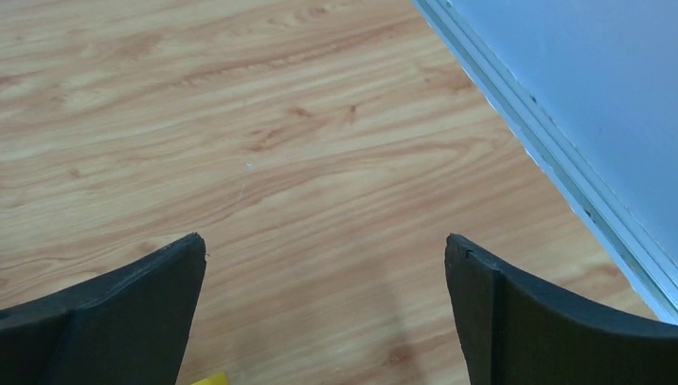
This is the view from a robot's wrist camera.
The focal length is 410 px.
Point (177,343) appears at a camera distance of 12.5 centimetres.
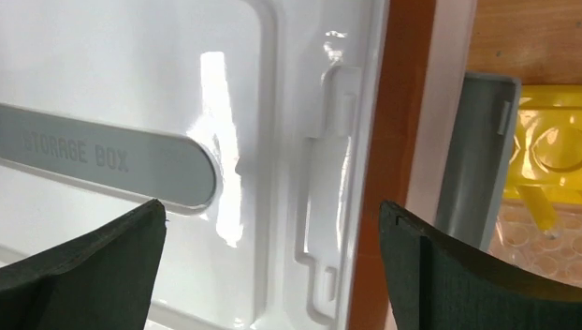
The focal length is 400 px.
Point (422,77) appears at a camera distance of 14.9 centimetres.
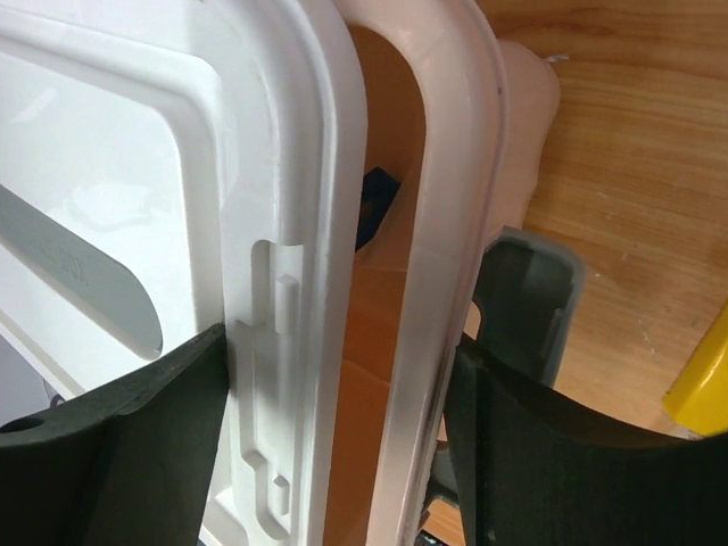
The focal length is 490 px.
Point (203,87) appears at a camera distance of 10.6 centimetres.
